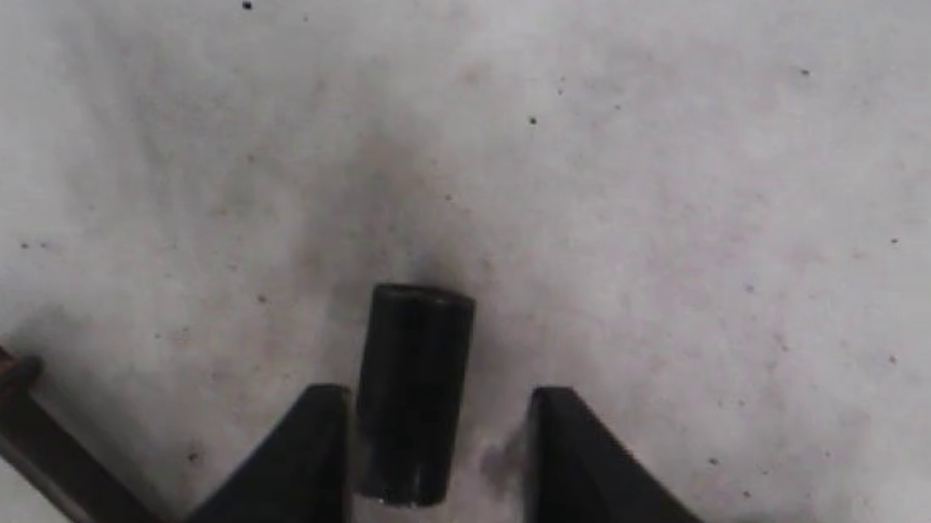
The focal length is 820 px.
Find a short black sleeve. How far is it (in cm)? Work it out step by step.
Location: (413, 391)
Edges: (391, 506), (426, 286)
Size in pixels = √((426 − 391)² + (506 − 286)²) = 223 px
True size ≈ 3.5 cm
Depth = focal length × true size / size in pixels = 820 × 3.5 / 223 = 12.9 cm
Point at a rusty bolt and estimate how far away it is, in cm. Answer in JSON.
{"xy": [29, 433], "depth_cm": 14.1}
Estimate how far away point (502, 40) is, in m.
0.148
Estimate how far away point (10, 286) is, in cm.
15.4
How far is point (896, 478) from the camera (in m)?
0.141
